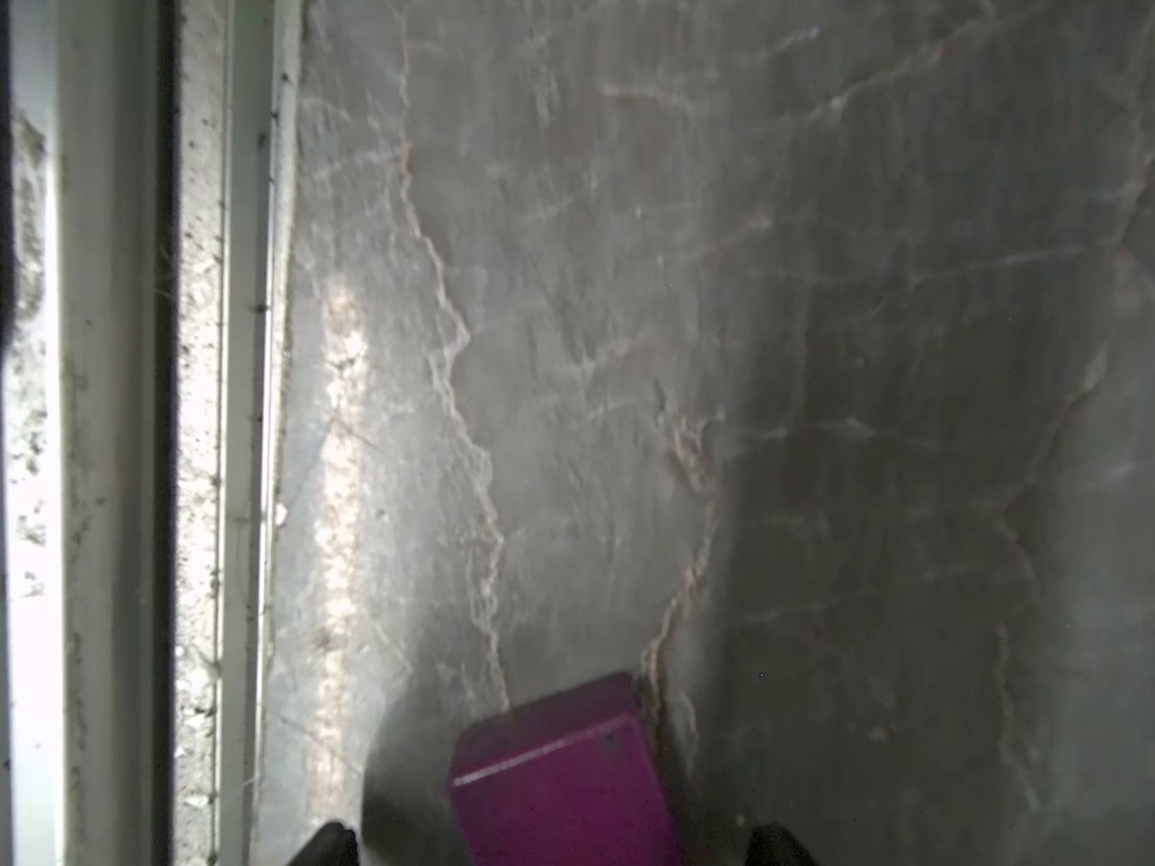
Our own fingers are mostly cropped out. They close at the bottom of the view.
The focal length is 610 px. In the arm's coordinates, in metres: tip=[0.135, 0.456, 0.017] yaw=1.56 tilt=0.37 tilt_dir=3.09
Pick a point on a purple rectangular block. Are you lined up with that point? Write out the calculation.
Purple rectangular block: at (586, 861)
Where the gripper would land: (570, 851)
Error right in the image ≈ 0.002 m
Error up in the image ≈ 0.004 m
Image right, in the arm's axes = (cos(yaw), sin(yaw)) = (cos(1.56), sin(1.56)) = (0.011, 1.000)
Image up, in the arm's axes = (-sin(yaw), cos(yaw)) = (-1.000, 0.011)
Move = error right × image right + error up × image up = 0.002 × (0.011, 1.000) + 0.004 × (-1.000, 0.011) = (-0.004, 0.002) m
Goal = tip + move = (0.135, 0.456) + (-0.004, 0.002) = (0.131, 0.458) m
Distance to move = √((-0.004)² + 0.002²) = 0.004 m
Lined up (within 0.02 m)? 0.004 < 0.02, so yes
